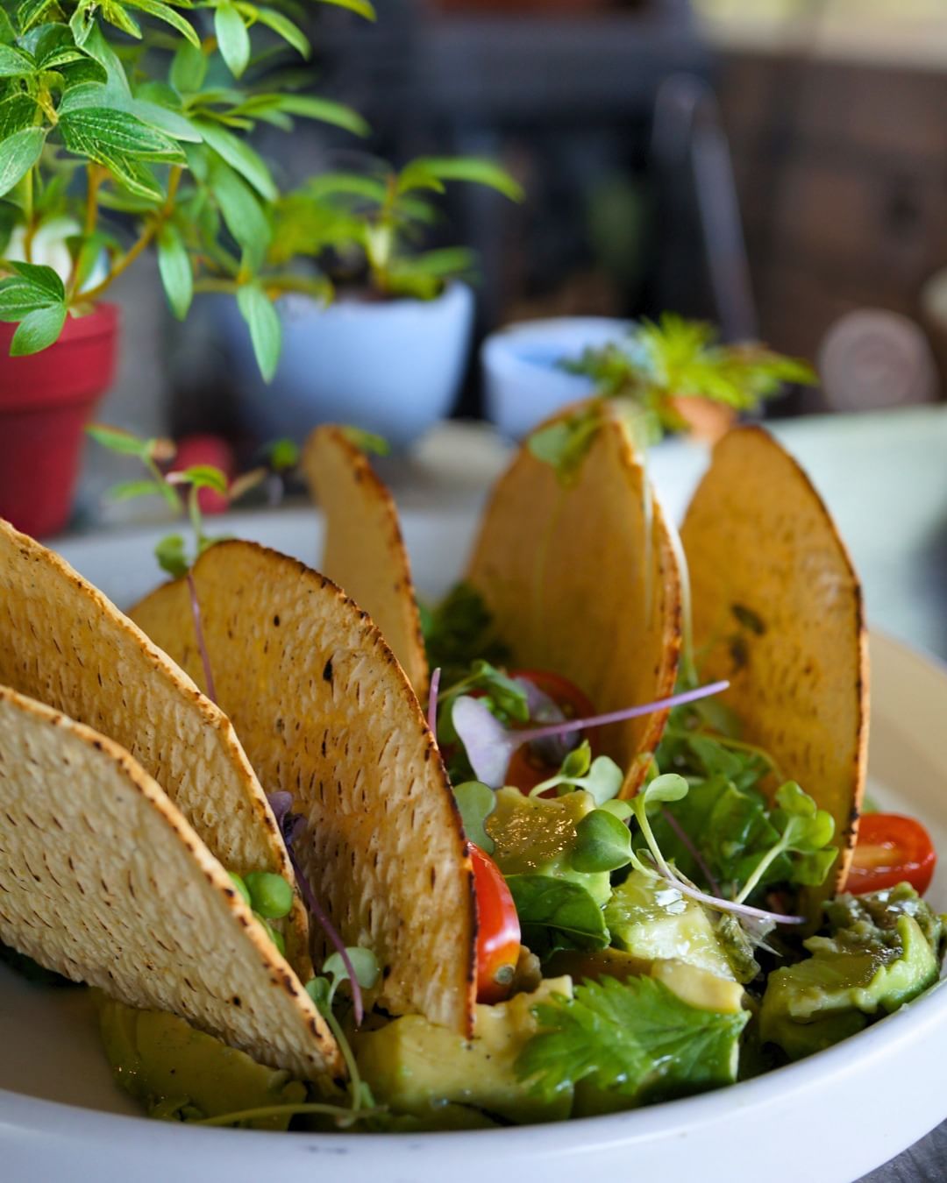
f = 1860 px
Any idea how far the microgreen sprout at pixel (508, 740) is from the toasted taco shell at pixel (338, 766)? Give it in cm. Just about 6.5 centimetres.
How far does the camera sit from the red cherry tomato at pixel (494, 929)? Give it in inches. Estimated at 12.4 inches.
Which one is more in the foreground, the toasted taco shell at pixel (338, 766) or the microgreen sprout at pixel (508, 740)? Going with the toasted taco shell.
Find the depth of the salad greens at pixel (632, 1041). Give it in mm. 305 millimetres.
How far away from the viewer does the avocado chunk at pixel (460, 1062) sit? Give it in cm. It's 30.4 centimetres away.
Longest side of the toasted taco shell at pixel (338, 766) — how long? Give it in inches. Somewhere around 3.8 inches.
